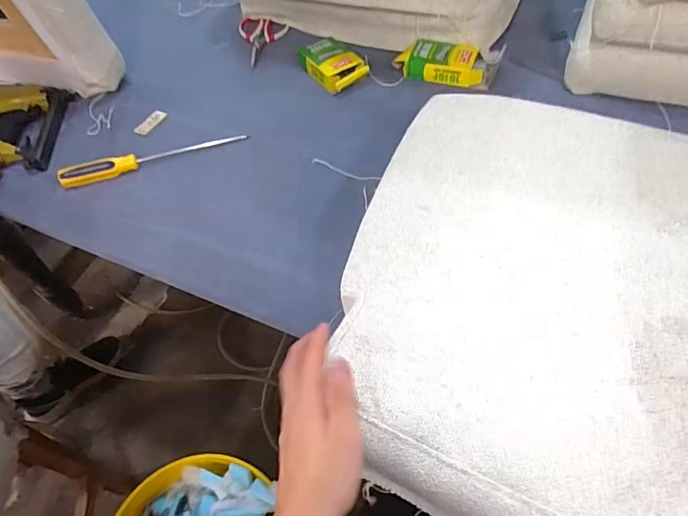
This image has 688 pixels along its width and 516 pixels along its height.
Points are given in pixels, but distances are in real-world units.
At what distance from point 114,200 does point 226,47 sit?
42.0 cm

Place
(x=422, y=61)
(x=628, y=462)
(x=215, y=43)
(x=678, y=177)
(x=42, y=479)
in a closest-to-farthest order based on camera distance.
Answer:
(x=628, y=462) < (x=678, y=177) < (x=422, y=61) < (x=215, y=43) < (x=42, y=479)

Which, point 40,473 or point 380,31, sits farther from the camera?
point 40,473

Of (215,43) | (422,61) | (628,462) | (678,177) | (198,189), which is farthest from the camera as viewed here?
(215,43)

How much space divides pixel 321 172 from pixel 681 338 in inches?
19.02

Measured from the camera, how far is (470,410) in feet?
1.298

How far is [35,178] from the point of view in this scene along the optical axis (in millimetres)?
732

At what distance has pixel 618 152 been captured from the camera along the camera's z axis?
1.840ft

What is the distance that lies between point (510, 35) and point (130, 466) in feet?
4.394

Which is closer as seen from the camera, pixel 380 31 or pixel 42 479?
pixel 380 31

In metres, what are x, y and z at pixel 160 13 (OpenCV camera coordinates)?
(-0.402, -0.535, 1.025)

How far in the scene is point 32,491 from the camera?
1168 millimetres

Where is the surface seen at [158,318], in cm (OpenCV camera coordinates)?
(-54.6, 17.8, 137.4)

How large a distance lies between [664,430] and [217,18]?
1.035m

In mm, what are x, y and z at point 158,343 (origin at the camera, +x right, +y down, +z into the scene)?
(-537, 248, 1352)

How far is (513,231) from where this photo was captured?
0.507m

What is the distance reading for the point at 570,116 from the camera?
0.598m

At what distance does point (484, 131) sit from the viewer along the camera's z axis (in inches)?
23.74

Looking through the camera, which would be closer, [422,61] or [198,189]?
[198,189]

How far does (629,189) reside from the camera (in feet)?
1.749

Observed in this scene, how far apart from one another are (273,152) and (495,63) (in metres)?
0.425

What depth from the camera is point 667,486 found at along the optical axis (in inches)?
14.05

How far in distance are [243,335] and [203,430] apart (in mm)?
301
